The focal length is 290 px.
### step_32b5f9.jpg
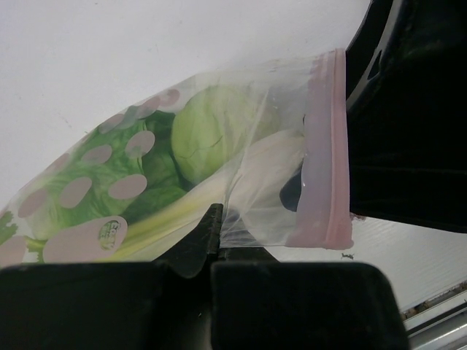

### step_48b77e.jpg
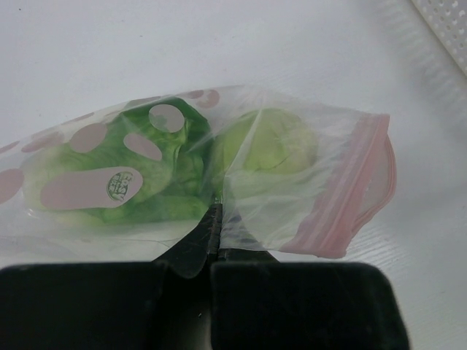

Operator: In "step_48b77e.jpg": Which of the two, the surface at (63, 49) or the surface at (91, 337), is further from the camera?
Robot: The surface at (63, 49) is farther.
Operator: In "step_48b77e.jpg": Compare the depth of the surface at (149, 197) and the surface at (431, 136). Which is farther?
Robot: I think the surface at (431, 136).
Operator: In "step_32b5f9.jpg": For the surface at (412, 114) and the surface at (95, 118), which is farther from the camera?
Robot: Farther: the surface at (95, 118)
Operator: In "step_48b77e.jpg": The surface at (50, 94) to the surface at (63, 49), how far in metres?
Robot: Looks like 0.055 meters.
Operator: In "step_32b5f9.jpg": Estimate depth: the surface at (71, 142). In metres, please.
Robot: 0.329 meters from the camera.
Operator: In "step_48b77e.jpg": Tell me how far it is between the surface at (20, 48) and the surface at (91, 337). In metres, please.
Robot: It's about 0.414 meters.
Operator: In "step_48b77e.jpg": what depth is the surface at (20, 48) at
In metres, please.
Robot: I'd say 0.327 meters.
